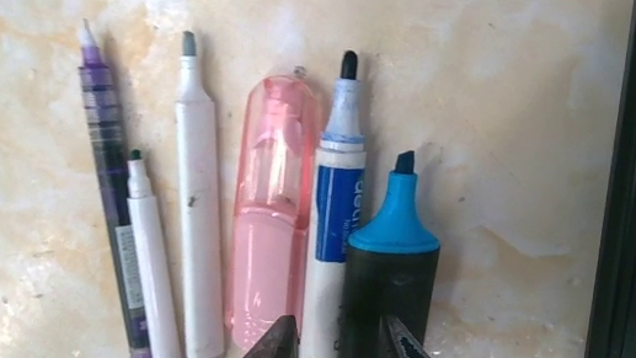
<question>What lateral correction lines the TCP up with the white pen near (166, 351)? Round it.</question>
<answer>6 cm left.</answer>
